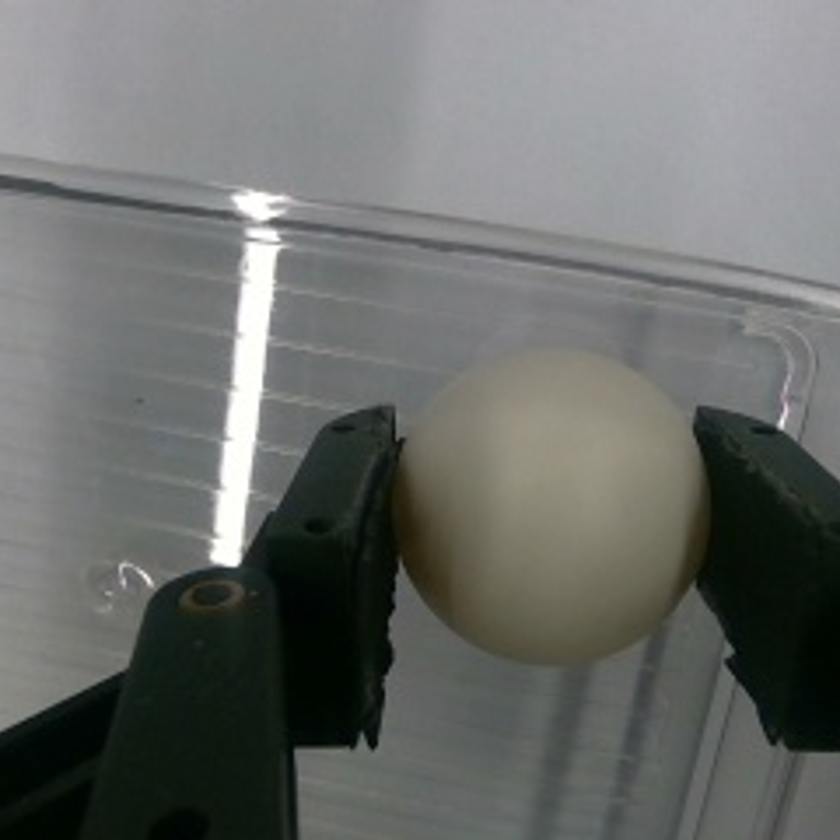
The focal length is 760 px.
width (the white ball)	34 mm
